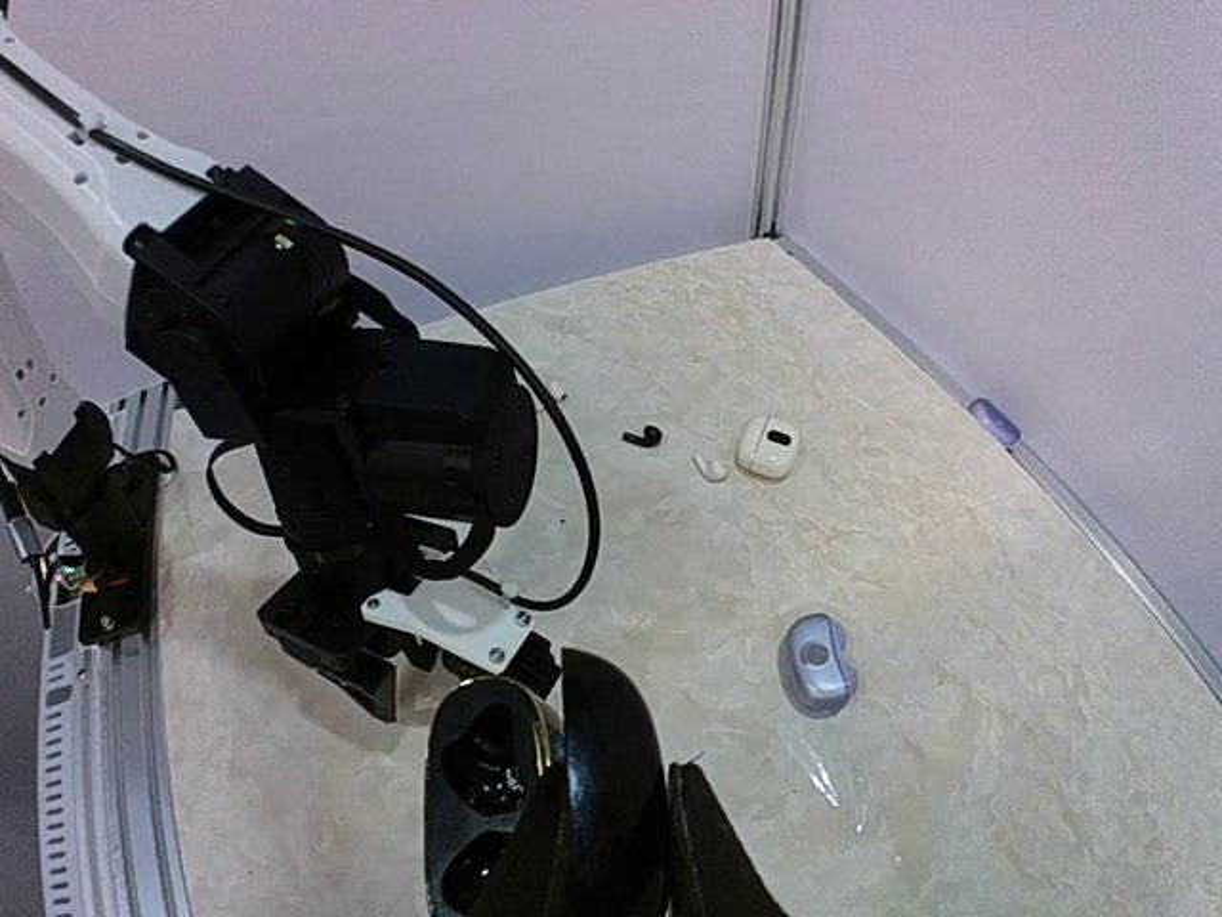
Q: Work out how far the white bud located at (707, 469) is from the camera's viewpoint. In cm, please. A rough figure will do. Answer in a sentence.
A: The depth is 50 centimeters.
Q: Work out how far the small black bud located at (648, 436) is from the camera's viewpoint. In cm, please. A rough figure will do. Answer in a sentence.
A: The depth is 52 centimeters.
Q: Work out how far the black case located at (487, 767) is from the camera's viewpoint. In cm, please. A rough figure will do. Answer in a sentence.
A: The depth is 10 centimeters.
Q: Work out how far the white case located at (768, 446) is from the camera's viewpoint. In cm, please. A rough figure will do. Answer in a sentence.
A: The depth is 48 centimeters.
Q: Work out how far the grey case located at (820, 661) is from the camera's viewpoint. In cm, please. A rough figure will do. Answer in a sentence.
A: The depth is 36 centimeters.
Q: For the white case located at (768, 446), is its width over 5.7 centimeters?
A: No.
